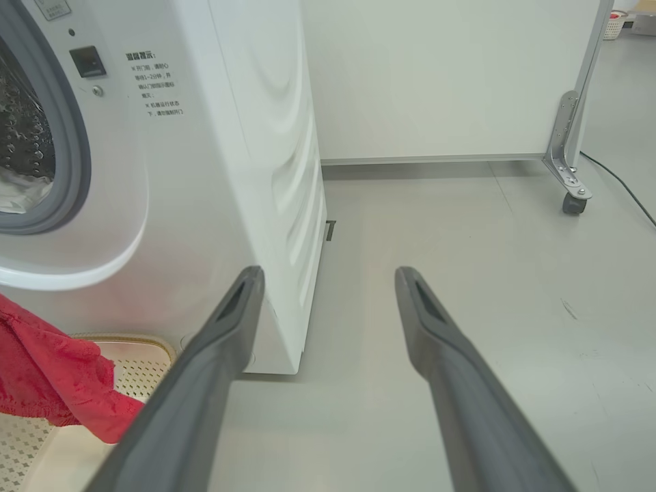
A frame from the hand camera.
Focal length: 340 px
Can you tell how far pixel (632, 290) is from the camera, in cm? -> 62.3 centimetres
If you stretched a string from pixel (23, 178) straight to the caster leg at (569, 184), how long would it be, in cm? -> 106.8 centimetres
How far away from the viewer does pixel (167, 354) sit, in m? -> 0.429 metres
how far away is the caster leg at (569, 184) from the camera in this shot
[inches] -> 32.3 inches
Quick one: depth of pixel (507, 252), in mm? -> 741 millimetres
